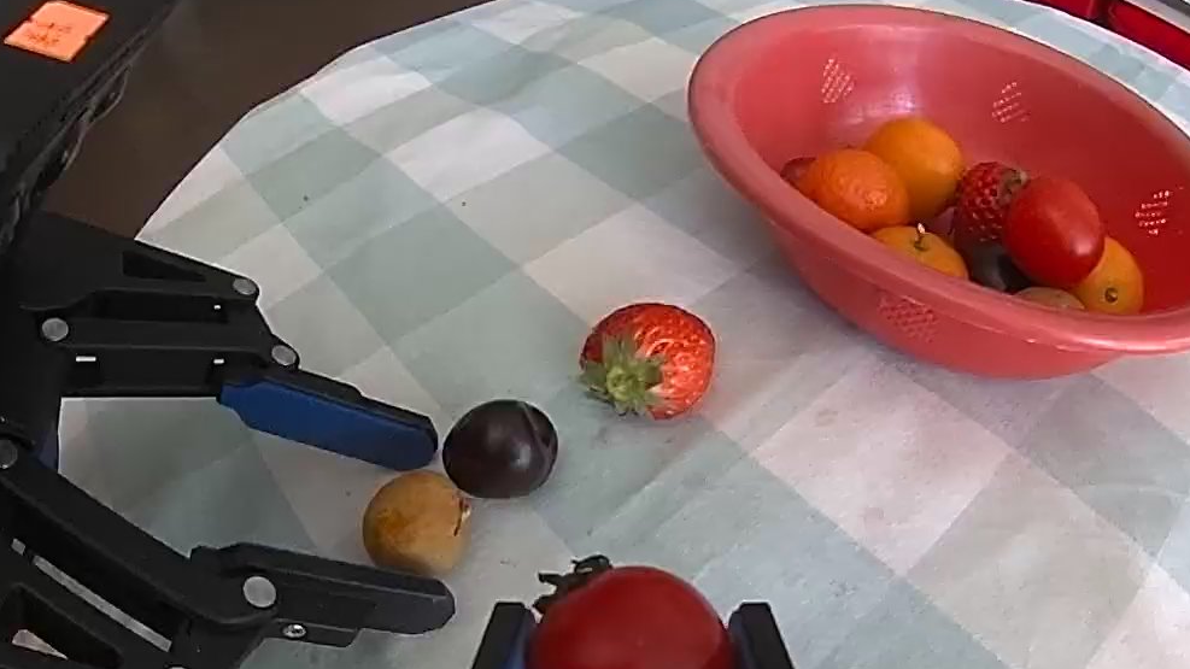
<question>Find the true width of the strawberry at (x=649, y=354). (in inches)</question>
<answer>About 1.4 inches across.</answer>
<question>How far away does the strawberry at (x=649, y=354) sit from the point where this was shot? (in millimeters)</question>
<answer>The camera is 189 millimeters from the strawberry at (x=649, y=354).</answer>
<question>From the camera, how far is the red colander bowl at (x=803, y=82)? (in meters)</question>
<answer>0.252 meters.</answer>
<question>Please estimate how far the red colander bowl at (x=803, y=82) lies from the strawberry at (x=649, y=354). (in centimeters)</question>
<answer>Around 14.4 centimeters.</answer>
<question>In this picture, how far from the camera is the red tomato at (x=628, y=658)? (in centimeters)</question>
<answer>About 10.2 centimeters.</answer>
